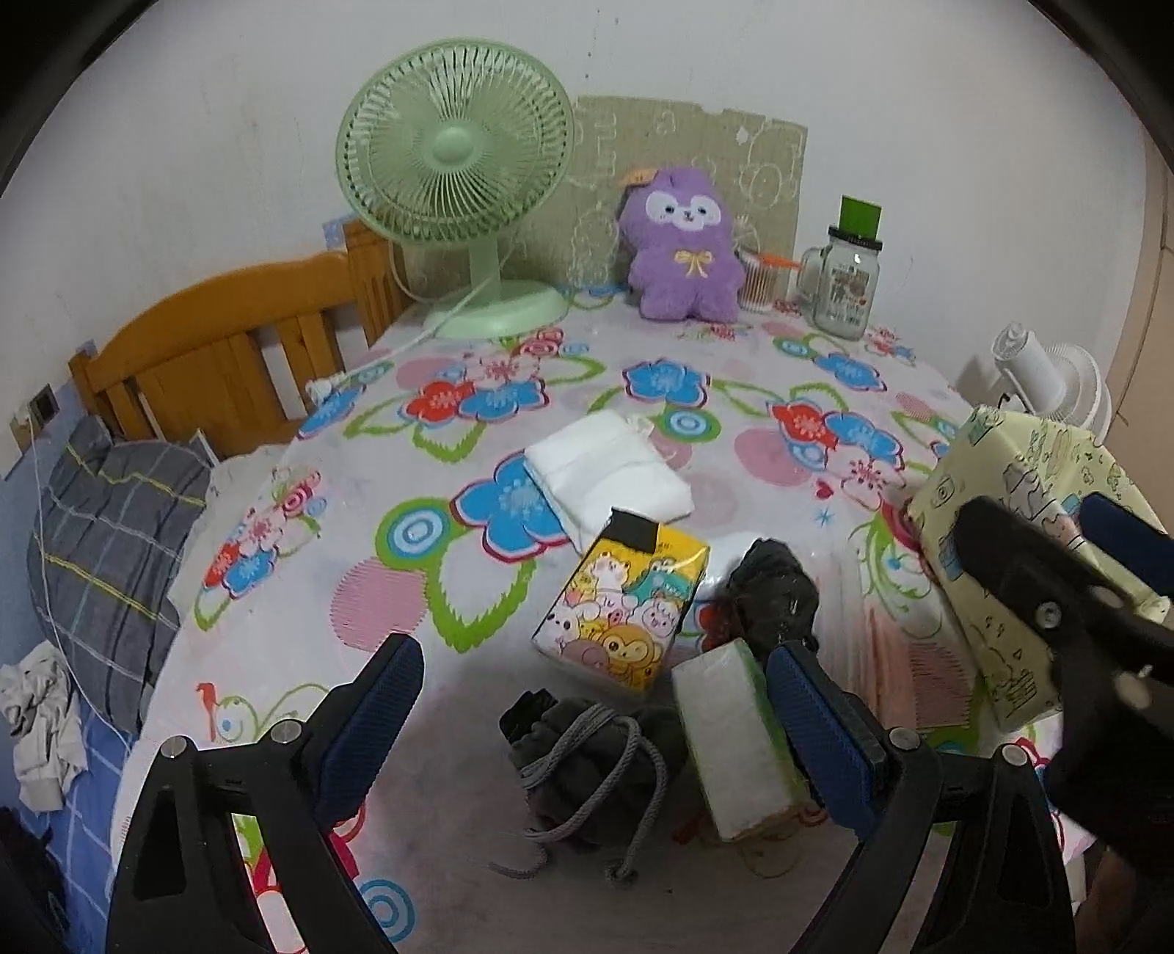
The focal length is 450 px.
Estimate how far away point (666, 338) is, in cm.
44.2
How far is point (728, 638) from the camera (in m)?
0.197
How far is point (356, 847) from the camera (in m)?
0.124
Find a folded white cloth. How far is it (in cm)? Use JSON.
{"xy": [610, 470], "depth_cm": 24.5}
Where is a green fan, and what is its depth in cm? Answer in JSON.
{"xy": [456, 191], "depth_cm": 30.5}
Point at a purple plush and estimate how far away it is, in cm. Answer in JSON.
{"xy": [683, 243], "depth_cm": 43.3}
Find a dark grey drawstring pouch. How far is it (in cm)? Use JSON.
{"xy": [595, 756], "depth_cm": 13.0}
